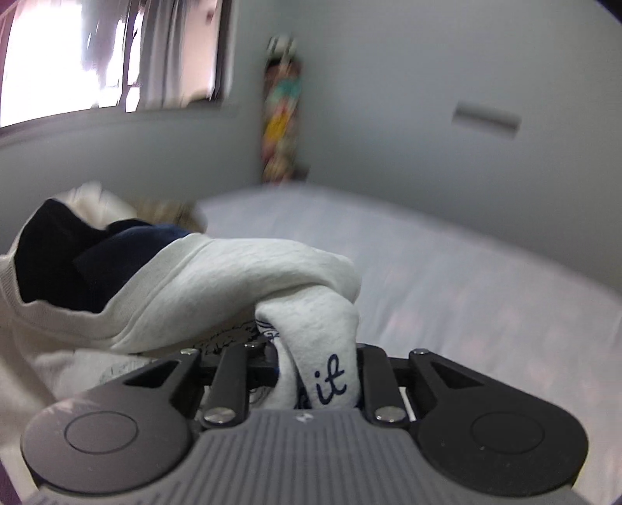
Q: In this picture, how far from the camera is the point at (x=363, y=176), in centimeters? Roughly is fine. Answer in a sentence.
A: In this image, the depth of the point at (x=363, y=176) is roughly 193 centimeters.
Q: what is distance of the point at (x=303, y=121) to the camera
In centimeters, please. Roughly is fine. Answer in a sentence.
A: The z-distance from the camera to the point at (x=303, y=121) is 201 centimeters.
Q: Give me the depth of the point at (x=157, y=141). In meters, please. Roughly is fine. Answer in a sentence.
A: From the lens, the point at (x=157, y=141) is about 1.48 meters away.
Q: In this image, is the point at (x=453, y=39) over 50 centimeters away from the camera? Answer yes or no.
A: Yes.
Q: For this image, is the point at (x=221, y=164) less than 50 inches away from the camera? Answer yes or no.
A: No.
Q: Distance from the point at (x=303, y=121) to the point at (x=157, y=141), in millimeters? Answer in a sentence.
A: The straight-line distance between the point at (x=157, y=141) and the point at (x=303, y=121) is 1060 millimeters.
